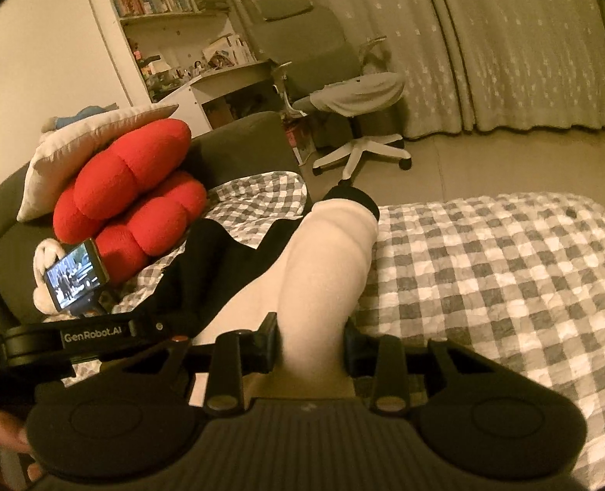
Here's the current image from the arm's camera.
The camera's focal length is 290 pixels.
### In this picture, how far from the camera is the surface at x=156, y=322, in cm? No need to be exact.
Around 17 cm

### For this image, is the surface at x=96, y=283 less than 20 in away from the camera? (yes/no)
Yes

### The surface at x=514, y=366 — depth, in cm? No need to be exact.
Around 14 cm

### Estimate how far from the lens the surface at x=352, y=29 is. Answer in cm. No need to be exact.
Around 127 cm

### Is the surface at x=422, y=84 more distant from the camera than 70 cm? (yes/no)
Yes

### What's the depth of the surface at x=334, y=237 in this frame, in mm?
Around 156 mm

